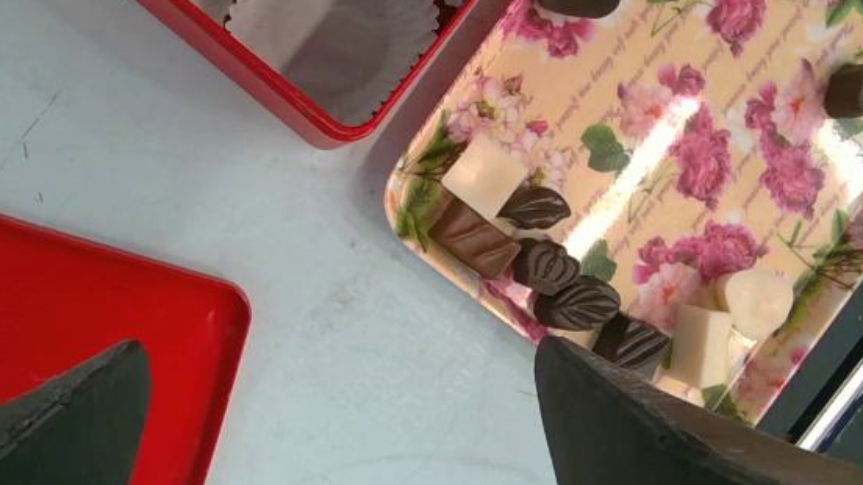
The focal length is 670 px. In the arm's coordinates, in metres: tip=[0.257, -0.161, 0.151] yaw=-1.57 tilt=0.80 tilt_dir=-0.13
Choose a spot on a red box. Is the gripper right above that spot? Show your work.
Red box: pixel (313, 125)
Going straight down, the gripper lands at: (298, 279)
Error right in the picture ≈ 0.002 m
Error up in the picture ≈ 0.059 m
Picture right, in the arm's axes = (cos(yaw), sin(yaw)) = (cos(-1.57), sin(-1.57)) = (0.001, -1.000)
Picture up, in the arm's axes = (-sin(yaw), cos(yaw)) = (1.000, 0.001)
Move = error right · picture right + error up · picture up = 0.002 · (0.001, -1.000) + 0.059 · (1.000, 0.001) = (0.059, -0.002) m
Goal = tip + move = (0.257, -0.161) + (0.059, -0.002) = (0.316, -0.163) m
Distance to move = √(0.059² + (-0.002)²) = 0.059 m
Lined up (within 0.02 m)? 0.059 ≥ 0.02, so no
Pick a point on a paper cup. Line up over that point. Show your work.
Paper cup: pixel (332, 16)
Going straight down, the gripper lands at: (298, 279)
Error right in the picture ≈ 0.015 m
Error up in the picture ≈ 0.109 m
Picture right, in the arm's axes = (cos(yaw), sin(yaw)) = (cos(-1.57), sin(-1.57)) = (0.001, -1.000)
Picture up, in the arm's axes = (-sin(yaw), cos(yaw)) = (1.000, 0.001)
Move = error right · picture right + error up · picture up = 0.015 · (0.001, -1.000) + 0.109 · (1.000, 0.001) = (0.109, -0.015) m
Goal = tip + move = (0.257, -0.161) + (0.109, -0.015) = (0.366, -0.176) m
Distance to move = √(0.109² + (-0.015)²) = 0.110 m
Lined up already (within 0.02 m)? 0.110 ≥ 0.02, so no
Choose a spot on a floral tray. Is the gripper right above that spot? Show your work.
Floral tray: pixel (654, 104)
Going straight down, the gripper lands at: (298, 279)
Error right in the picture ≈ 0.161 m
Error up in the picture ≈ 0.077 m
Picture right, in the arm's axes = (cos(yaw), sin(yaw)) = (cos(-1.57), sin(-1.57)) = (0.001, -1.000)
Picture up, in the arm's axes = (-sin(yaw), cos(yaw)) = (1.000, 0.001)
Move = error right · picture right + error up · picture up = 0.161 · (0.001, -1.000) + 0.077 · (1.000, 0.001) = (0.077, -0.161) m
Goal = tip + move = (0.257, -0.161) + (0.077, -0.161) = (0.334, -0.322) m
Distance to move = √(0.077² + (-0.161)²) = 0.178 m
Lined up (within 0.02 m)? 0.178 ≥ 0.02, so no
